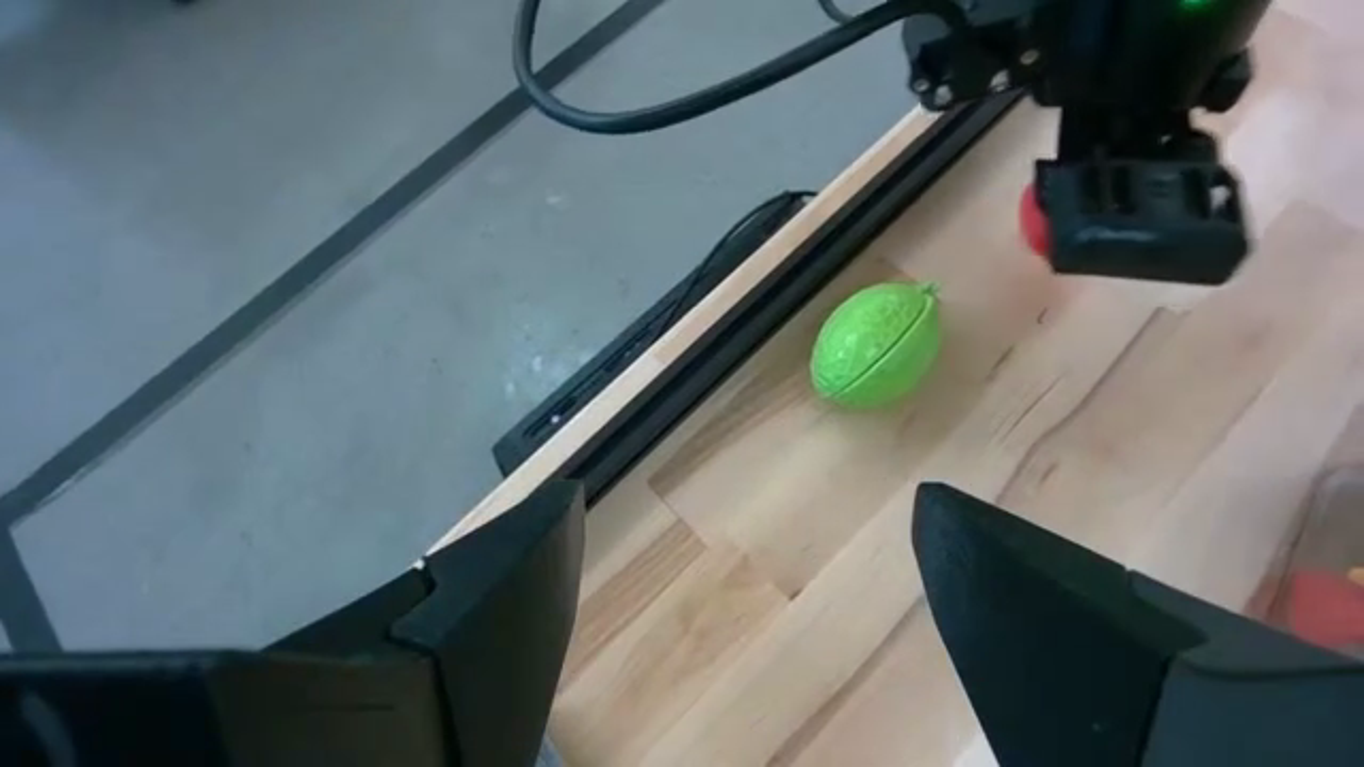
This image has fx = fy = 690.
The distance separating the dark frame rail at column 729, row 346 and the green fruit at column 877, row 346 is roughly 7.4 cm.
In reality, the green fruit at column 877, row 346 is 5.7 cm wide.
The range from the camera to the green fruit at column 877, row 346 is 30.0 cm.
